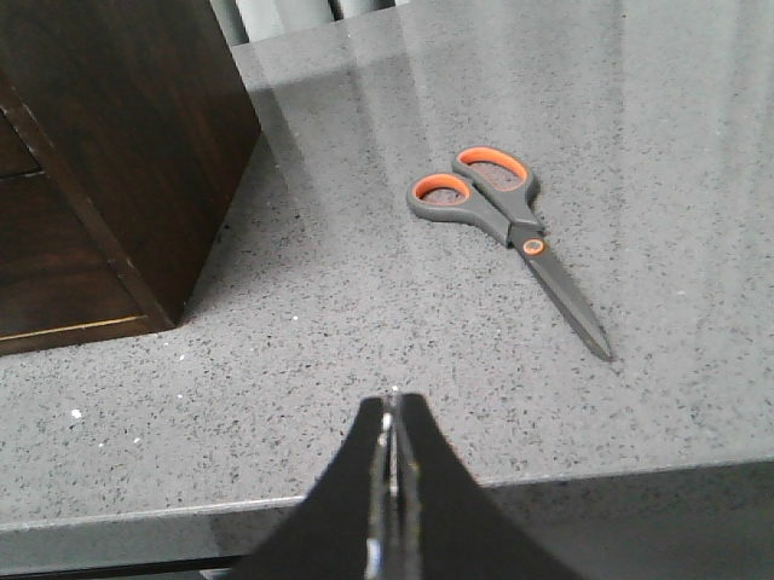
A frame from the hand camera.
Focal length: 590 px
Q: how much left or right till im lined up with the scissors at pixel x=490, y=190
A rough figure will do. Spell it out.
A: Seven centimetres right
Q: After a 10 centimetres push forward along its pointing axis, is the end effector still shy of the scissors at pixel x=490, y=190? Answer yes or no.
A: Yes
